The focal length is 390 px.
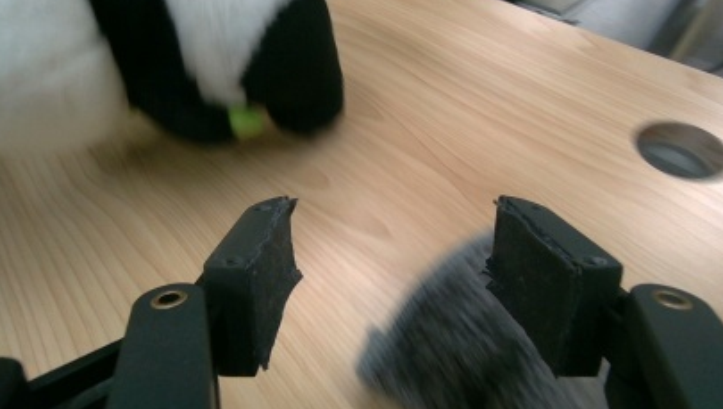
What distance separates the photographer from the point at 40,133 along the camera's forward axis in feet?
0.610

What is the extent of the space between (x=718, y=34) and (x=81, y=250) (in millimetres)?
1710

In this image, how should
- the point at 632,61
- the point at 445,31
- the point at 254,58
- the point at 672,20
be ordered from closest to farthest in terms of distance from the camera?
1. the point at 254,58
2. the point at 632,61
3. the point at 445,31
4. the point at 672,20

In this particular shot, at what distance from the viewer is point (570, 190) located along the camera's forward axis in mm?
214

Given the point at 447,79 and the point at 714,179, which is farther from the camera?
the point at 447,79

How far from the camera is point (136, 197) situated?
0.772 feet

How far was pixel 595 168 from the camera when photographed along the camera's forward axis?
8.74 inches

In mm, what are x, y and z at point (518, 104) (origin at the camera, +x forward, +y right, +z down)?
(260, 106, -67)

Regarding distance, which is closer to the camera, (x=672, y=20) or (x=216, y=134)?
(x=216, y=134)

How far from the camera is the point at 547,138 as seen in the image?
0.239 metres

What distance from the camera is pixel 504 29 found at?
1.036ft

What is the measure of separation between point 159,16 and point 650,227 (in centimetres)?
26.2

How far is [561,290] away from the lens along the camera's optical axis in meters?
0.074

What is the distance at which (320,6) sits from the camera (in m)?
0.205

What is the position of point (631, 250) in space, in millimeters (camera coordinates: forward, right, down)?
(189, 133, 23)

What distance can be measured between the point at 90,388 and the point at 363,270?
14.1 centimetres

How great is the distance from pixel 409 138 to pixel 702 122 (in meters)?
0.180

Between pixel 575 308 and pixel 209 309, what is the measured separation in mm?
67

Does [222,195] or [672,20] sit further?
[672,20]

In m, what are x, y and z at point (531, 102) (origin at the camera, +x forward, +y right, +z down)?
(0.259, 0.114, -0.069)

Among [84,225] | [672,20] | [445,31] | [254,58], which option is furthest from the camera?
[672,20]

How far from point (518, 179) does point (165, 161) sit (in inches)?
8.70

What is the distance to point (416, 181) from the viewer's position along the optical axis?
0.226 m
